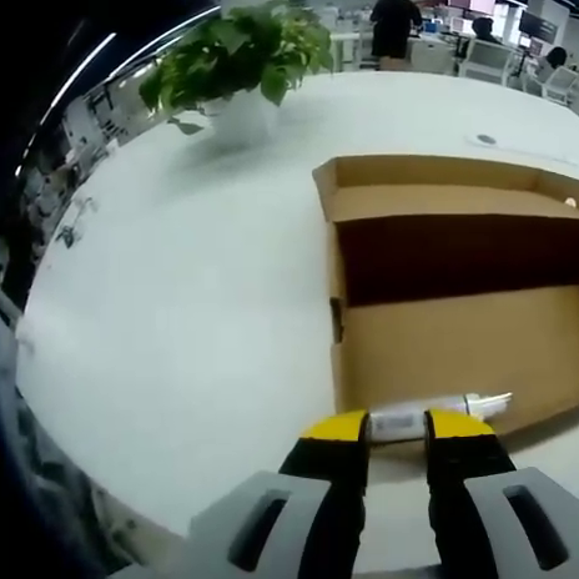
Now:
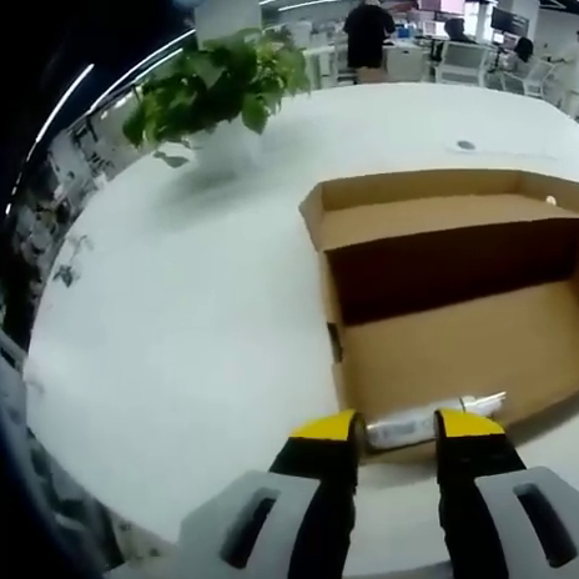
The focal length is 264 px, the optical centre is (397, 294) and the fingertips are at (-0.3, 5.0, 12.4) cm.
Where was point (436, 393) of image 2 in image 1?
[438, 388]
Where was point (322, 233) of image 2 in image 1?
[334, 205]
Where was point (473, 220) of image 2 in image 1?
[490, 209]
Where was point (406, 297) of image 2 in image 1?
[415, 282]
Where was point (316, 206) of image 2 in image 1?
[329, 178]
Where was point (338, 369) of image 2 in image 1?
[337, 351]
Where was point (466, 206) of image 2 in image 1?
[483, 196]
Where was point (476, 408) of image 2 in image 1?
[479, 407]
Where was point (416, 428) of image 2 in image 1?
[413, 422]
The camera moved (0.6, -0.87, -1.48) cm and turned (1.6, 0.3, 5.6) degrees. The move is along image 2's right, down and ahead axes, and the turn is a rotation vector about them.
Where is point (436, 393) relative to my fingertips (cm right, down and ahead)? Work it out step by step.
Same point in image 1: (438, 388)
Lens distortion: small
With the camera's turn undone = (438, 388) rotated by (-1.6, -0.3, -5.6) degrees = (446, 392)
Disparity in x = 446 − 436 = 10 px
Pixels from centre = 446 − 397 = 49 px
Depth = (focal length × move right − pixels from centre × move ahead) / disparity = (264 × 0.6 − 49 × (-1.48)) / 10 = (158.4 − (-72.52)) / 10 = 230.92 / 10 = 23.1 cm
Right of the camera ≈ 3.6 cm
Down from the camera ≈ 9.2 cm
Offset = (right, down, depth) − fingertips = (3.6, 9.2, 23.1) − (-0.3, 5.0, 12.4) = (3.9, 4.2, 10.7) cm
Would closing now pinch that exact spot? no
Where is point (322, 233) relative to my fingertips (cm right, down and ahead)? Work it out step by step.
Same point in image 1: (334, 205)
Lens distortion: too large to triangulate
Depth ≈ 23.1 cm
Right of the camera ≈ -6.9 cm
Down from the camera ≈ -5.5 cm
Offset = (right, down, depth) − fingertips = (-6.9, -5.5, 23.1) − (-0.3, 5.0, 12.4) = (-6.6, -10.5, 10.7) cm
Would closing now pinch that exact spot? no
